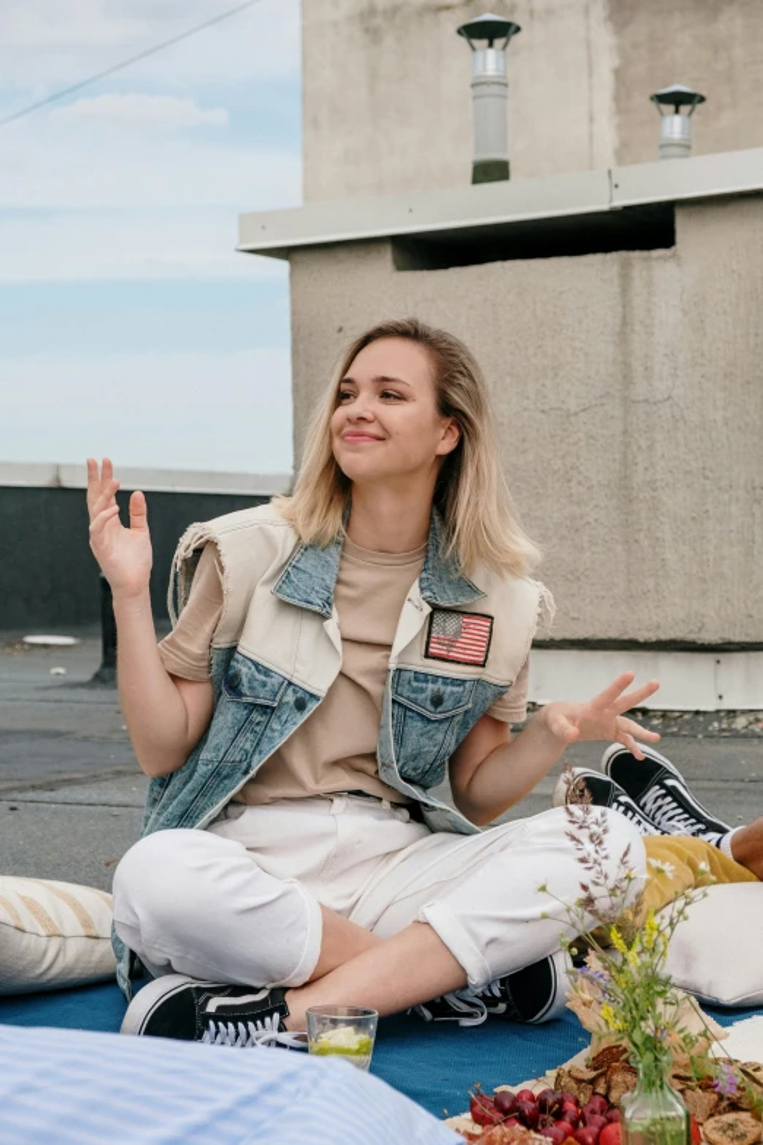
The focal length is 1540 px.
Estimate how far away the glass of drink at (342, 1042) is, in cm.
249.4
